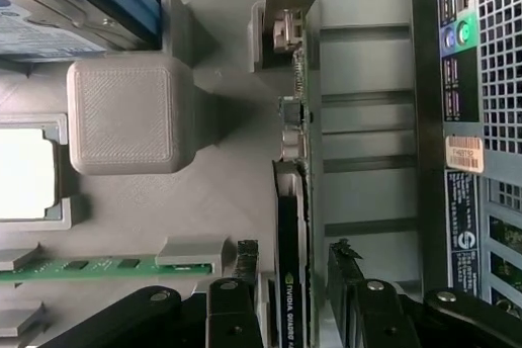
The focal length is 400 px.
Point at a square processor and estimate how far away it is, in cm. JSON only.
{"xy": [15, 174], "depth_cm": 21.6}
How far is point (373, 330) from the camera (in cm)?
8.3
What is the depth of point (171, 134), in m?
0.096
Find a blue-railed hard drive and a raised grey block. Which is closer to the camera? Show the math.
Blue-railed hard drive: pixel (25, 16), depth ≈ 13.6 cm
Raised grey block: pixel (121, 112), depth ≈ 9.5 cm
Depths: 9.5 < 13.6
Answer: raised grey block
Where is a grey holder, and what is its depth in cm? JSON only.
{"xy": [228, 188], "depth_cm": 23.8}
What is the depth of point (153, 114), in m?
0.096
